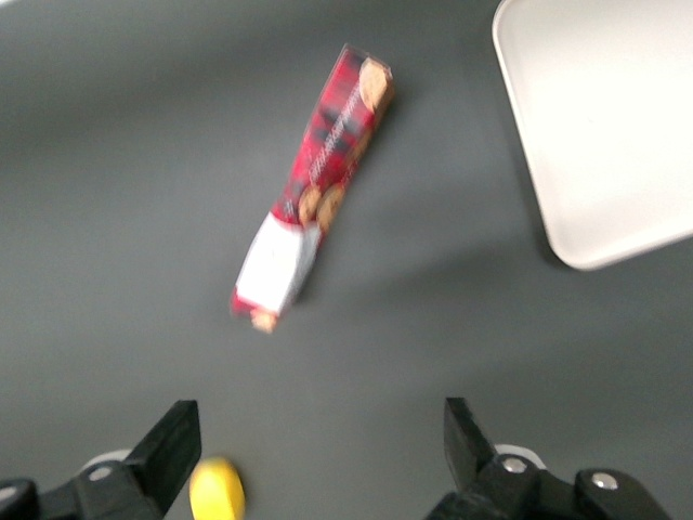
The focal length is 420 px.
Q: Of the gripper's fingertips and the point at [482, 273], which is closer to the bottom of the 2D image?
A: The gripper's fingertips
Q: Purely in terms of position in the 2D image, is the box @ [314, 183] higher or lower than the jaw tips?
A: Higher
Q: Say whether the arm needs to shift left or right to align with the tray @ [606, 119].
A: Right
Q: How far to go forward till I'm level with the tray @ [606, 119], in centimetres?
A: About 25.3 centimetres
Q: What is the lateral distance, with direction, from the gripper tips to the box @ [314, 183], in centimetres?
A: 1.8 centimetres left
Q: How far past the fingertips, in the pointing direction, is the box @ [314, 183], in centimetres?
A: About 23.4 centimetres
